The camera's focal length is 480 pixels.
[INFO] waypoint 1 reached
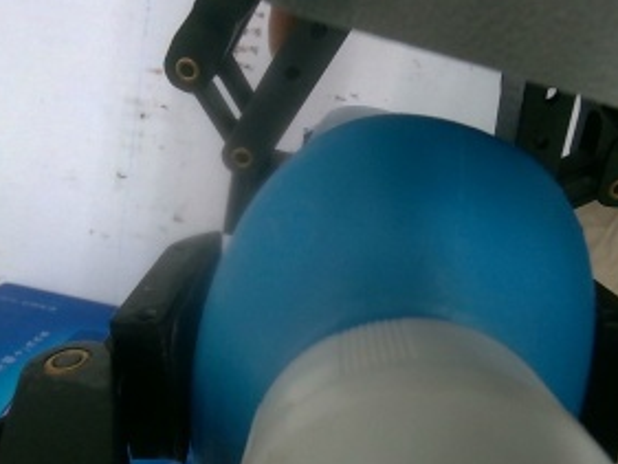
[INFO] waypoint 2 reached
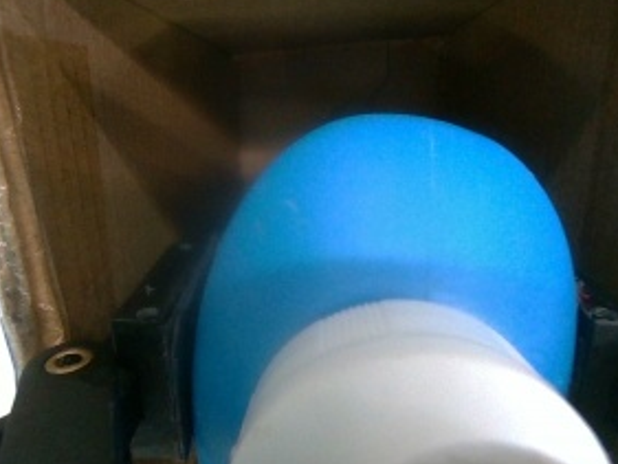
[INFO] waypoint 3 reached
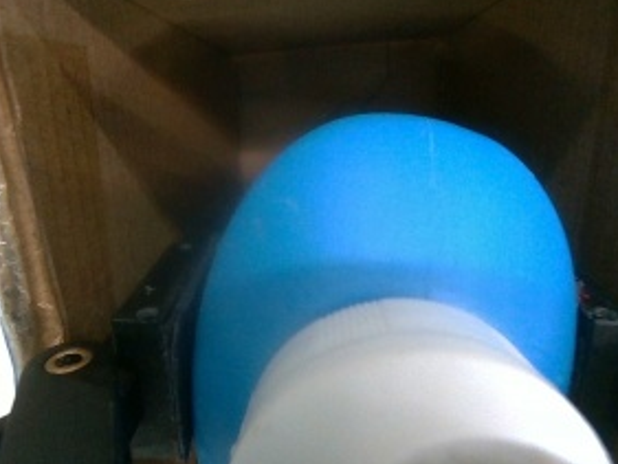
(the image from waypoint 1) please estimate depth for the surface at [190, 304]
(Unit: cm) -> ~8.2cm.
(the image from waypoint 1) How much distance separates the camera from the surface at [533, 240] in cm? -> ~7.1cm.
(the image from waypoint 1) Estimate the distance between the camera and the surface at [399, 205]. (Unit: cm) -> ~6.9cm.
